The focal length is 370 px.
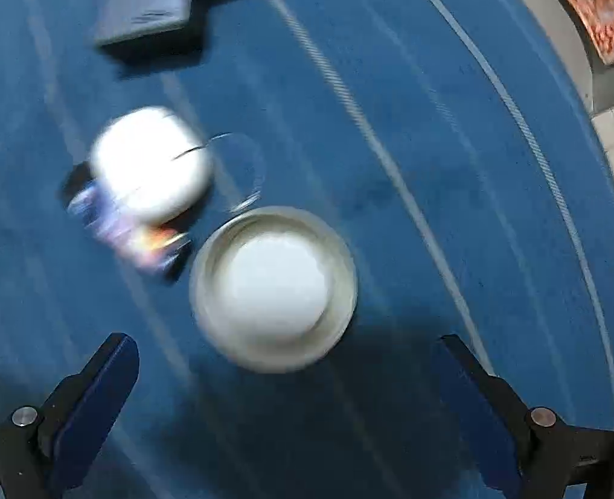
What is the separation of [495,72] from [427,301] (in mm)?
111

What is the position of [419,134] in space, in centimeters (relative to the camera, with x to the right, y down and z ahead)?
(5.0, -4.9, 15.1)

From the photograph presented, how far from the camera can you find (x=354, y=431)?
168 mm

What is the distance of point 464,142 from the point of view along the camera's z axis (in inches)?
5.87

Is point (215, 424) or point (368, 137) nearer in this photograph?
point (368, 137)

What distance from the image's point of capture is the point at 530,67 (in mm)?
140

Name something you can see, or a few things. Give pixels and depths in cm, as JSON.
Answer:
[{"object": "round tin", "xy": [274, 285], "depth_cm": 15.6}]

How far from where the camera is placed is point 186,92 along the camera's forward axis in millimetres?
161

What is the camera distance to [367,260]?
0.523 feet

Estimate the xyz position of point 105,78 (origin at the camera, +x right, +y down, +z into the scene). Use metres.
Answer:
(-0.107, -0.092, 0.164)

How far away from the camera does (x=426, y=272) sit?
15.7cm

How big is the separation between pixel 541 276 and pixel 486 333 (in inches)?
1.50

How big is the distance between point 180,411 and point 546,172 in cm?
21.8

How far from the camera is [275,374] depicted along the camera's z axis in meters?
0.169

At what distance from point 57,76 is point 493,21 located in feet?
0.797

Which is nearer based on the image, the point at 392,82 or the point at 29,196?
the point at 392,82

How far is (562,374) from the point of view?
0.500 ft
